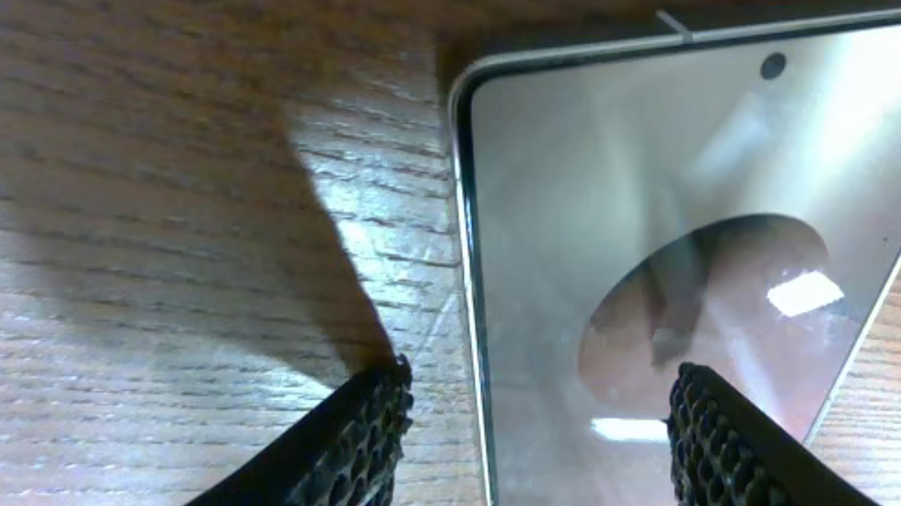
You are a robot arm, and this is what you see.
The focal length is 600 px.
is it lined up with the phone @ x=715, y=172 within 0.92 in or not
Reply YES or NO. NO
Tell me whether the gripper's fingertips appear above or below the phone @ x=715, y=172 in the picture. below
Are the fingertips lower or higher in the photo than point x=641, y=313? lower
